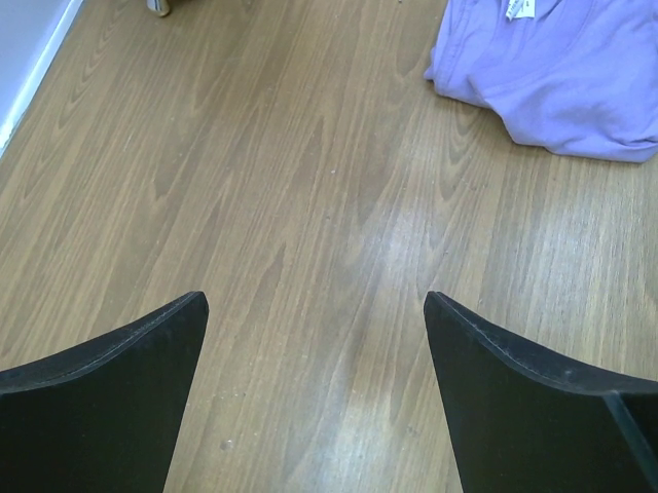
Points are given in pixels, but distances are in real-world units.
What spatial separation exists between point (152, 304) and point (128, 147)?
0.609ft

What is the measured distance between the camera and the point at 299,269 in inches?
14.20

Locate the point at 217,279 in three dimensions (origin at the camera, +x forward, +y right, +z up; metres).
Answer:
(0.375, -0.106, -0.026)

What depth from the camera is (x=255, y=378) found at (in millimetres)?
341

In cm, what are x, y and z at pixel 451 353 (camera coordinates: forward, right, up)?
(11.9, 3.6, -3.0)

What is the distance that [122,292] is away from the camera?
0.392 meters

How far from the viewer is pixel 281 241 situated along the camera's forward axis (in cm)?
37.2

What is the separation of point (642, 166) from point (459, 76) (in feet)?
0.547

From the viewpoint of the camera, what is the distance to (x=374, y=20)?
0.422 m

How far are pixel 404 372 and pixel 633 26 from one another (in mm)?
342

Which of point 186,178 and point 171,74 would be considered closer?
point 186,178

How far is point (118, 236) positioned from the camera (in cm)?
41.2

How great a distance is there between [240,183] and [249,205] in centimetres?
2.8

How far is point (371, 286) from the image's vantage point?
13.51 inches

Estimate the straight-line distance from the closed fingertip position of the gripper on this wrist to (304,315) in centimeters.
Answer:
20.3

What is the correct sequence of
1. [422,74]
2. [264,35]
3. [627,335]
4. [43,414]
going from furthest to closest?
1. [264,35]
2. [422,74]
3. [627,335]
4. [43,414]

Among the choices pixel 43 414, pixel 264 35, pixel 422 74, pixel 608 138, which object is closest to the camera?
pixel 43 414

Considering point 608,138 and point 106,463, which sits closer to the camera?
point 106,463

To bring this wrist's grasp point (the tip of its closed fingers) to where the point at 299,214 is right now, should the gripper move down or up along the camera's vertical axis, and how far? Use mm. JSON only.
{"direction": "up", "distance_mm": 54}

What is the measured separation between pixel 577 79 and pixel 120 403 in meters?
0.377

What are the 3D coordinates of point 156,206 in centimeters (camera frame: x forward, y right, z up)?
(41.3, -18.0, 4.6)

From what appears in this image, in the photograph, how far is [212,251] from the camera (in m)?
0.384

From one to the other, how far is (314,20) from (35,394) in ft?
1.534

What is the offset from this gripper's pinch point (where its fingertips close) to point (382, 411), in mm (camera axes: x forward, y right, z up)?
(164, 46, -106)

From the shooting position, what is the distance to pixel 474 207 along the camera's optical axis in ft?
1.127

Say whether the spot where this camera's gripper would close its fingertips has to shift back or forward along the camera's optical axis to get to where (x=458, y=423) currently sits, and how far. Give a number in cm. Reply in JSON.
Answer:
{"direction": "back", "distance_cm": 3.5}

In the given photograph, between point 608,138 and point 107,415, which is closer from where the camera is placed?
point 107,415
